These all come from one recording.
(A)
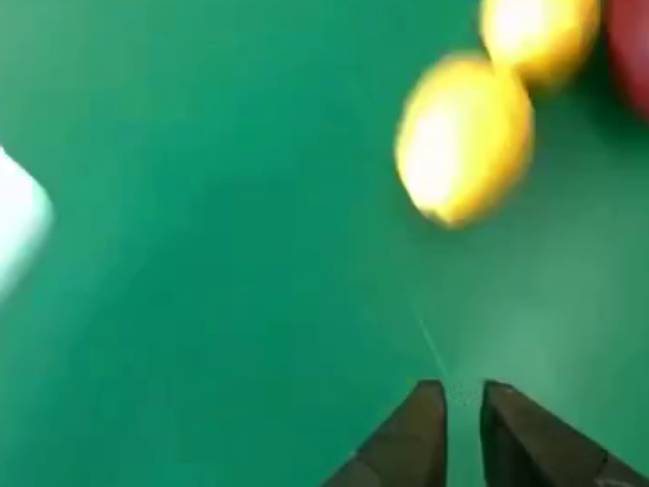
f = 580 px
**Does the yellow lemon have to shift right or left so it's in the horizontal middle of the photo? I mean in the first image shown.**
left

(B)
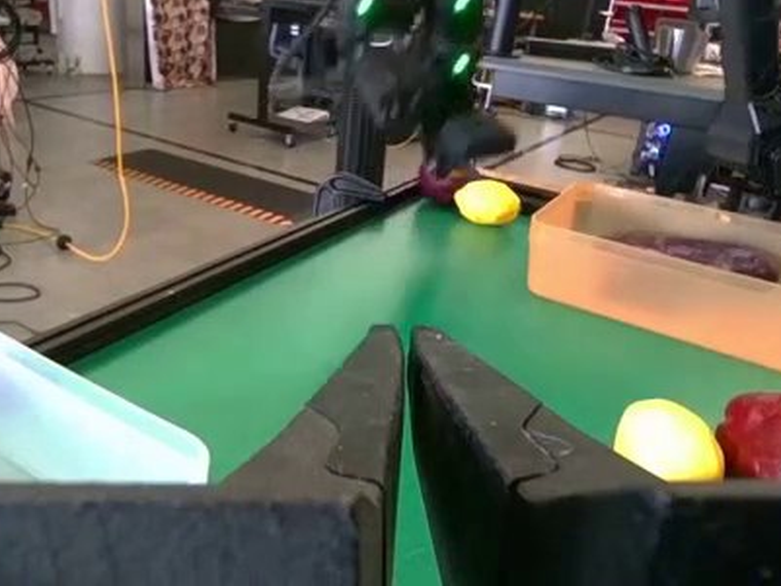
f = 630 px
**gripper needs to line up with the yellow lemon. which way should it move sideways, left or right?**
right

